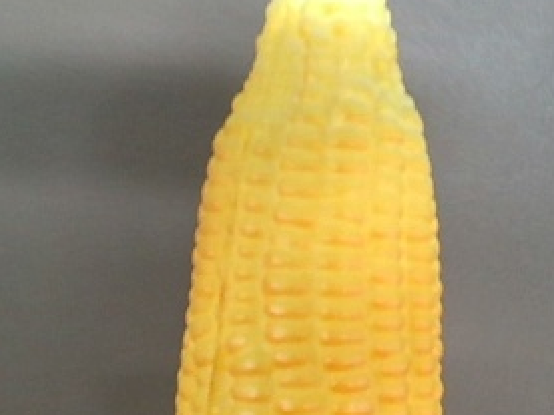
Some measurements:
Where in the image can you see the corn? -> (x=306, y=349)
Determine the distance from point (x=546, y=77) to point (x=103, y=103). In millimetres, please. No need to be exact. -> 123
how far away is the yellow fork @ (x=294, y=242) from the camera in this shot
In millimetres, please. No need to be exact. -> Yellow fork not visible.
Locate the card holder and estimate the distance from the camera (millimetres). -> Not in view.
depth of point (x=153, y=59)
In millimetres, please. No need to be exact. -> 221
